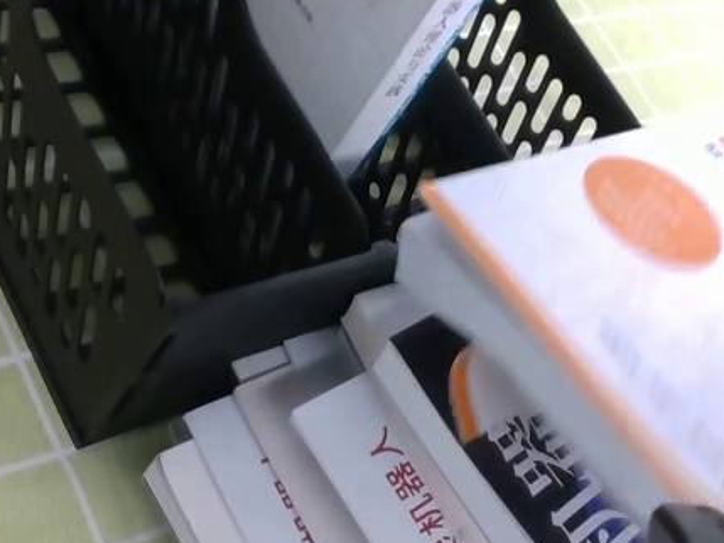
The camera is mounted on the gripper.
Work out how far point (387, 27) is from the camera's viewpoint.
331 mm
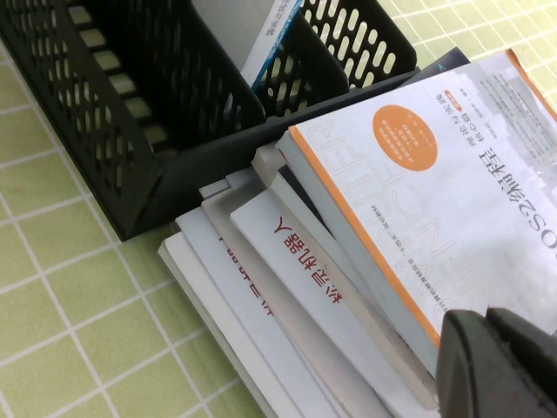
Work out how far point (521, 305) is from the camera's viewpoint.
326 mm
